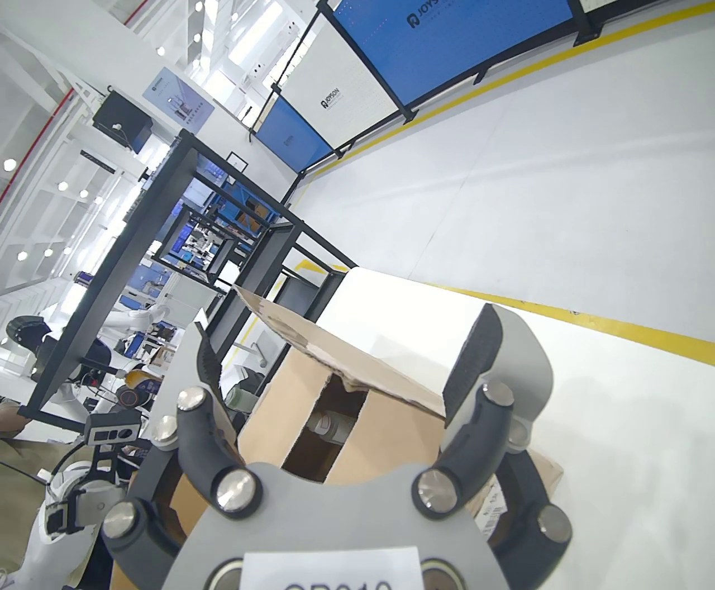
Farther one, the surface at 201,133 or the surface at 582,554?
surface at 201,133
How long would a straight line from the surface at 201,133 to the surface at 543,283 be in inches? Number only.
157.8
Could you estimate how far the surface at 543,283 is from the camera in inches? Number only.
35.5
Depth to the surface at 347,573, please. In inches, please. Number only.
1.8
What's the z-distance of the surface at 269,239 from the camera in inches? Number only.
40.5
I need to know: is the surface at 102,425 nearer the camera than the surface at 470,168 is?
yes
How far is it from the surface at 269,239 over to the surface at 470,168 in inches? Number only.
47.2
